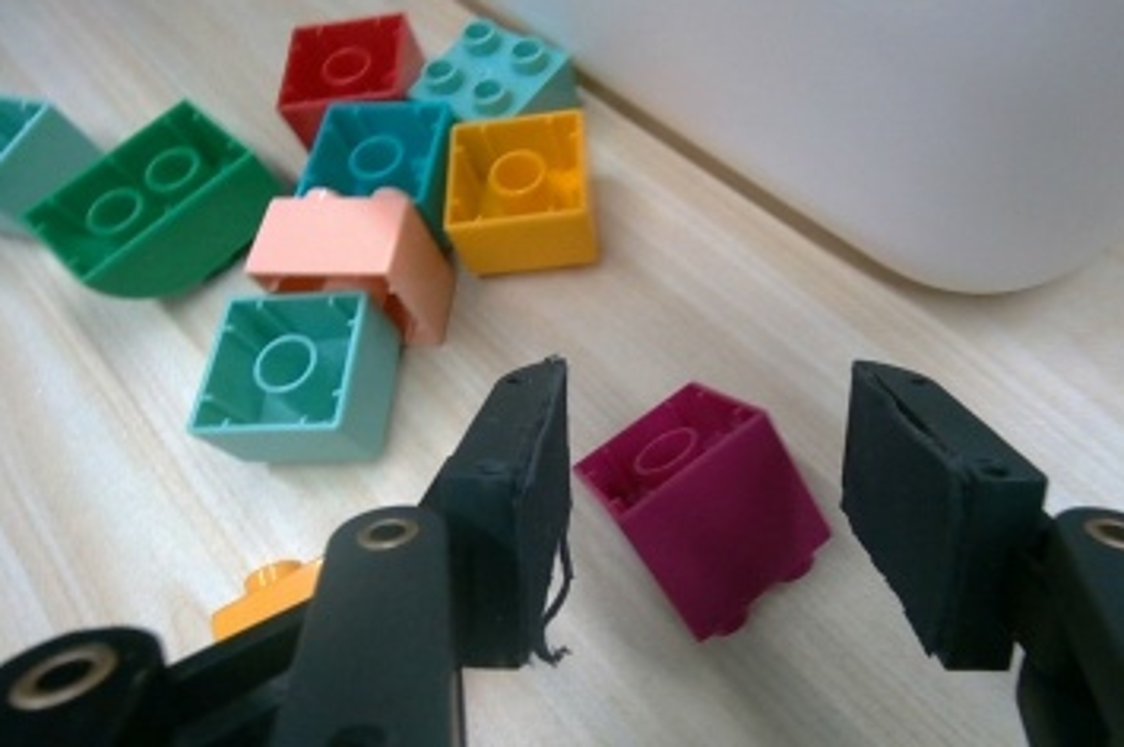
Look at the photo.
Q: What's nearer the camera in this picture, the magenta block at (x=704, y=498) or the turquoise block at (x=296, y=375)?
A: The magenta block
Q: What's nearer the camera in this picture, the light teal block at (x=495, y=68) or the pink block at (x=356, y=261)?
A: The pink block
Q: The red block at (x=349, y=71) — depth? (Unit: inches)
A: 7.3 inches
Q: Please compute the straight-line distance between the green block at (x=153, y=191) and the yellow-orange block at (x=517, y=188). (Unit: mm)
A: 89 millimetres
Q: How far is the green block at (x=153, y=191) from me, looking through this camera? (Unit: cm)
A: 16.6 centimetres
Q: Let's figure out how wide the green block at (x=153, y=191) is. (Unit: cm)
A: 4.8 centimetres
